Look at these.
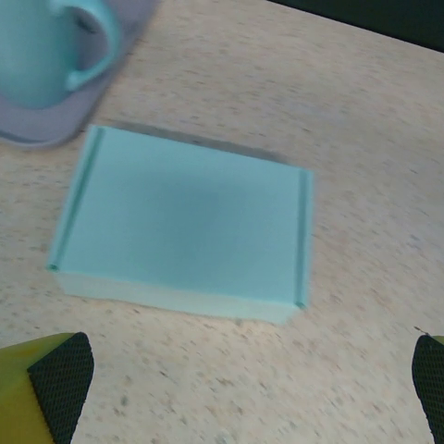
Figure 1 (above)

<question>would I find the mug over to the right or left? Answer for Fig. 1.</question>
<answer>left</answer>
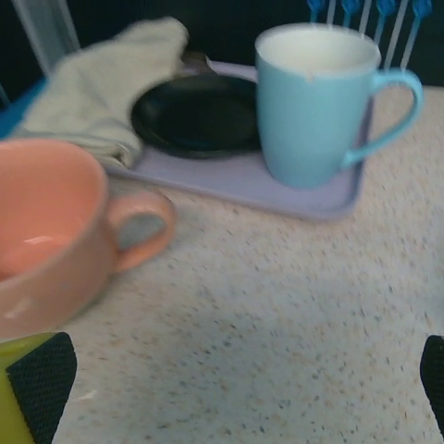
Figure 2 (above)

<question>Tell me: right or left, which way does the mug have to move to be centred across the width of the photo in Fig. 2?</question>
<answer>left</answer>
